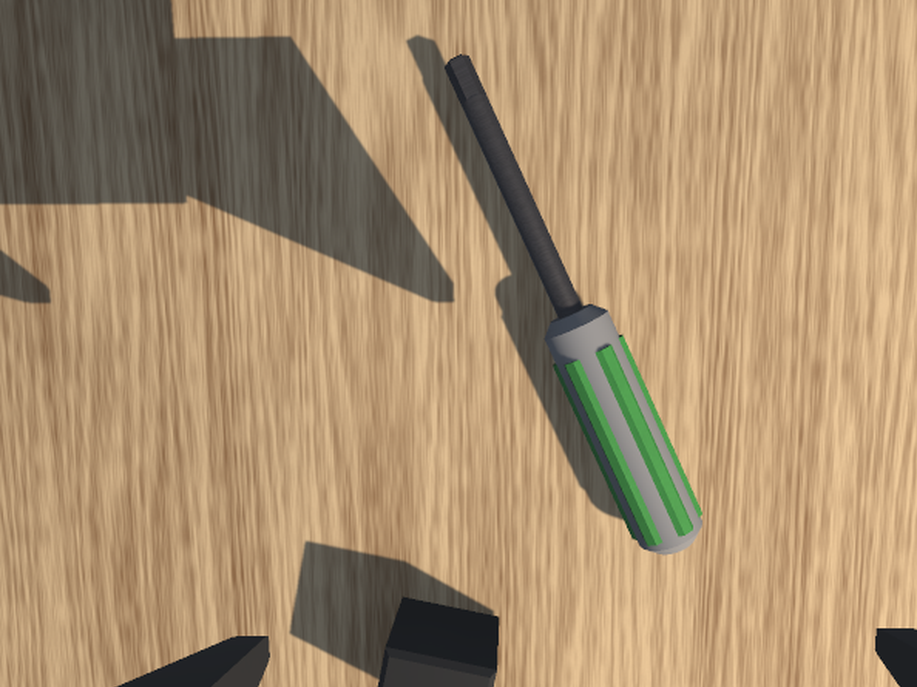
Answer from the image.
<question>What translation, sideways and vertical only, points the jaws at point <476, 27>? (Unit: inches) Tell me briefly.</question>
<answer>It needs 0.7 in to the left and 4.5 in up.</answer>
<question>What translation, sideways and vertical only, points the jaws at the cube? (Unit: inches) Tell me briefly.</question>
<answer>It needs 1.0 in to the left and 1.4 in down.</answer>
<question>What translation, sideways and vertical only, points the jaws at the screwdriver? (Unit: inches) Tell me briefly.</question>
<answer>It needs 0.4 in to the right and 1.4 in up.</answer>
